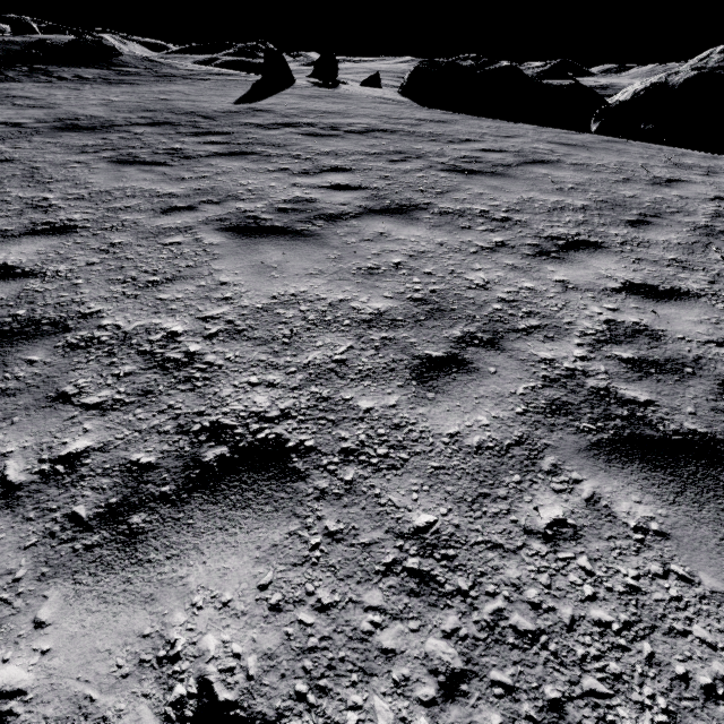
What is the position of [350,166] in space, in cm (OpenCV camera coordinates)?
(-21, -343, 637)

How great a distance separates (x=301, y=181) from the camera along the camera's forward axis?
5.63 metres

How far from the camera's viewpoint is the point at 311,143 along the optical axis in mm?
7828

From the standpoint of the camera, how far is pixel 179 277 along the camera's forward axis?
3.24 m

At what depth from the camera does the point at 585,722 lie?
1.12 meters

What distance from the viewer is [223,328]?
2.67 m

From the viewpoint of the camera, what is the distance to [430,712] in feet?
3.71

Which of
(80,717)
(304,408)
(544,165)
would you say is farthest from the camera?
(544,165)

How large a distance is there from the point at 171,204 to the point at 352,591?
16.7 ft

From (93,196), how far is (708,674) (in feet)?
22.7

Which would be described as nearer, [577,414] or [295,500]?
[295,500]

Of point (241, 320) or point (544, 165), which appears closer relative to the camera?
point (241, 320)

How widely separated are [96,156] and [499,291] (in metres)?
7.62

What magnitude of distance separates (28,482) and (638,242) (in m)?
5.61

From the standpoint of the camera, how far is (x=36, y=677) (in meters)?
1.18

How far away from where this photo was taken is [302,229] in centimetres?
416

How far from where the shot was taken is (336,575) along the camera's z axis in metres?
1.42

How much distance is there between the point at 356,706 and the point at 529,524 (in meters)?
0.96

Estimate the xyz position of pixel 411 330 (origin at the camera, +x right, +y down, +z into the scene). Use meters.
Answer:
(0.36, -0.23, 2.68)

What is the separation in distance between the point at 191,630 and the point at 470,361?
78.6 inches

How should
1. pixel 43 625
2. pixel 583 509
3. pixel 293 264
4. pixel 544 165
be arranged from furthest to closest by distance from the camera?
pixel 544 165 → pixel 293 264 → pixel 583 509 → pixel 43 625

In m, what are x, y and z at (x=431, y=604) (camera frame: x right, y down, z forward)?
(0.26, 0.91, 1.35)

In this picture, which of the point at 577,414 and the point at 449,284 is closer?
the point at 577,414
